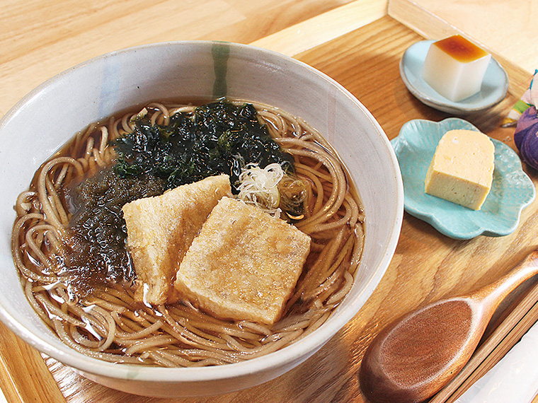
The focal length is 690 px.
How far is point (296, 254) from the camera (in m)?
0.33
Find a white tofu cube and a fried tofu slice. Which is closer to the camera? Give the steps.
White tofu cube: at (455, 68), depth ~ 43.8 cm
Fried tofu slice: at (243, 264), depth ~ 32.3 cm
Comparison: 32.3 < 43.8
Closer: fried tofu slice
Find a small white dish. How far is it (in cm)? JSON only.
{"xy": [441, 102], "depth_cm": 43.6}
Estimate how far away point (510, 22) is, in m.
0.53
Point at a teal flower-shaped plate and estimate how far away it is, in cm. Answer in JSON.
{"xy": [449, 212], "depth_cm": 39.0}
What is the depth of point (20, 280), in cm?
32.2
